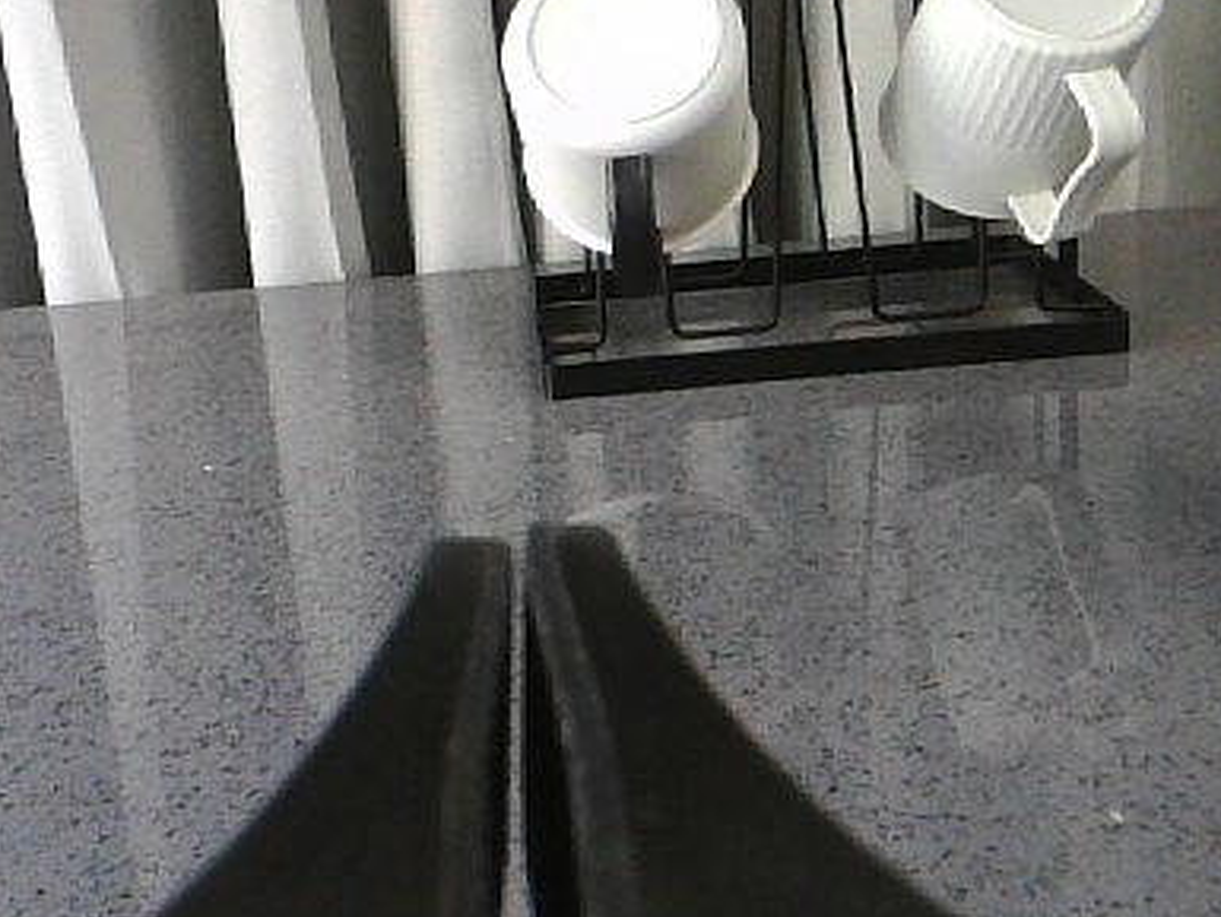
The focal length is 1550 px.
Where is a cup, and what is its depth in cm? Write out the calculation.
Location: (1006, 118)
Endpoints: (915, 16), (1133, 102)
Size in the image = sqrt((1133 - 915)^2 + (102 - 16)^2) = 234 px
Actual size: about 8.0 cm
Distance = focal length * actual size / size in the image = 1550 * 8.0 / 234 = 53.0 cm
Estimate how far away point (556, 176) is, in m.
0.561
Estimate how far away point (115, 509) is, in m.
0.531
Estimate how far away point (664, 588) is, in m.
0.444
